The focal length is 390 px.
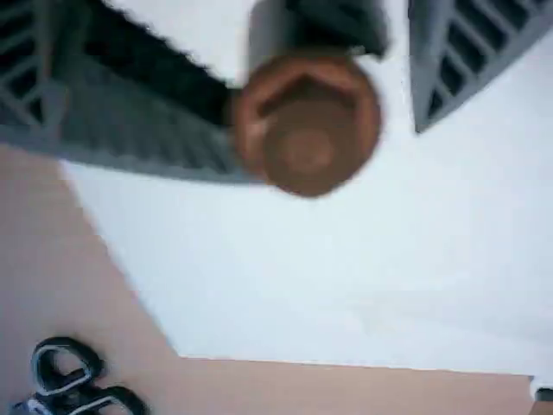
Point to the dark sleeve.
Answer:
(315, 26)

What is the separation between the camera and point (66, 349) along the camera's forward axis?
191mm
